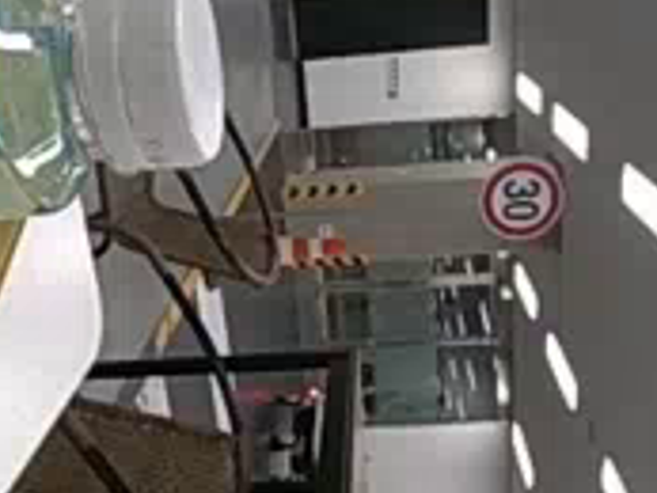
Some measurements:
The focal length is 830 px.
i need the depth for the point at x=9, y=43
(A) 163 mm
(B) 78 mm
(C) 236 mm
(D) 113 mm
(A)
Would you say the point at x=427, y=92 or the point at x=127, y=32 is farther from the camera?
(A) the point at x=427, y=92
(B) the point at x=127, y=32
(A)
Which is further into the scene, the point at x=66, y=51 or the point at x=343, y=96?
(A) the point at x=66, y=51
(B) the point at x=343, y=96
(B)
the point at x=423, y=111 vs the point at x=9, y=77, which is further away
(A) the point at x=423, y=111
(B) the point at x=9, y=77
(A)
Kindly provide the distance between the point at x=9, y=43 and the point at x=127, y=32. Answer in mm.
24 mm
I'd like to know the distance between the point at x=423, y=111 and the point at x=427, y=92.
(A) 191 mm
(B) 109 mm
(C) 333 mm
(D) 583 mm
(A)
